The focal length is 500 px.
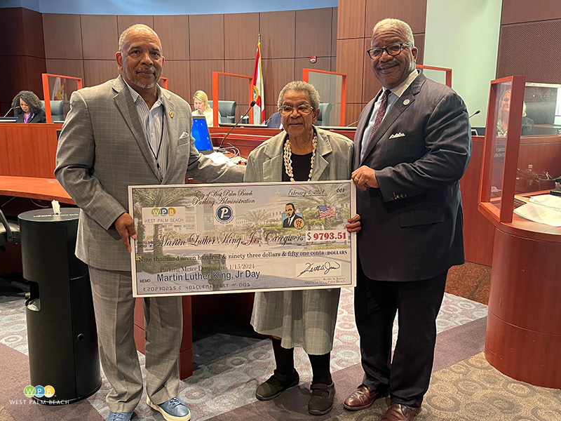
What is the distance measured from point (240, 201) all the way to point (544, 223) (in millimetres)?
1603

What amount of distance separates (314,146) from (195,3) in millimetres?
9323

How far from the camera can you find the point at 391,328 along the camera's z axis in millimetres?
2137

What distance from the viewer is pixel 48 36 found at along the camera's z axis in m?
10.3

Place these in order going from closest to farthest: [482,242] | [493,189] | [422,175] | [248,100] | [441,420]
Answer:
[422,175] < [441,420] < [493,189] < [482,242] < [248,100]

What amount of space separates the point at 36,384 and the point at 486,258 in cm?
291

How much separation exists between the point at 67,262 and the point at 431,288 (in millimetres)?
1538

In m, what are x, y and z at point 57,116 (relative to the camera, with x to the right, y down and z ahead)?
(-3.00, -1.26, 6.70)

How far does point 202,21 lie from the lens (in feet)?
32.9

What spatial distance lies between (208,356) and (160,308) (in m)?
0.79

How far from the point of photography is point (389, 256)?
6.10 ft

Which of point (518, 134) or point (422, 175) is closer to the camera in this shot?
point (422, 175)

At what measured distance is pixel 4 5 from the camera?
973 centimetres

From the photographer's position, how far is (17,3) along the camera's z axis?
31.9 ft

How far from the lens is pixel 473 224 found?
358cm

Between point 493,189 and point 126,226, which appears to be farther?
point 493,189

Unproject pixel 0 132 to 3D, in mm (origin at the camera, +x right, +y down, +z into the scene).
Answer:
(-2402, -665, 4261)

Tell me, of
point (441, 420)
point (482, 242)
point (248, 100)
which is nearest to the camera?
point (441, 420)

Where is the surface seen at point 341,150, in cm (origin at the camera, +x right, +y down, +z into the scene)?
(24, -24, 196)

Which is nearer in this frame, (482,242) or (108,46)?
(482,242)

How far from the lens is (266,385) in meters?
2.26

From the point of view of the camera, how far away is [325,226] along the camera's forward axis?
6.10ft

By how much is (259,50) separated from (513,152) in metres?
7.96
